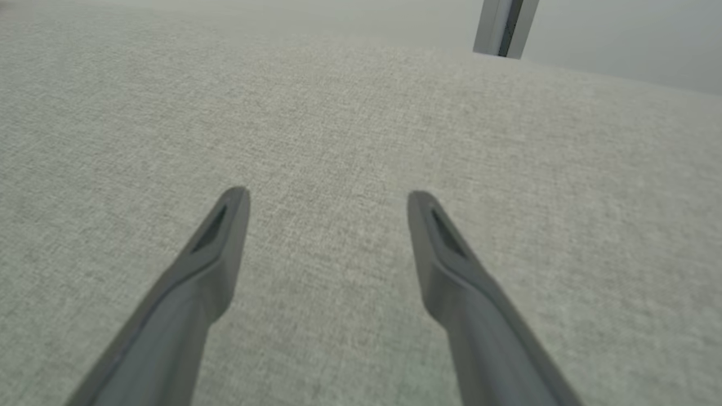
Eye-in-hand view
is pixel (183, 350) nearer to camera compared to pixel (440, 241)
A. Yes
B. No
A. Yes
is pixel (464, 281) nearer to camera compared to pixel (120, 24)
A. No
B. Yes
B. Yes
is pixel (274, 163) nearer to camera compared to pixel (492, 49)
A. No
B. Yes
B. Yes
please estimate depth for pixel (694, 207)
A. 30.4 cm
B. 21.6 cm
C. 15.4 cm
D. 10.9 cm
C. 15.4 cm
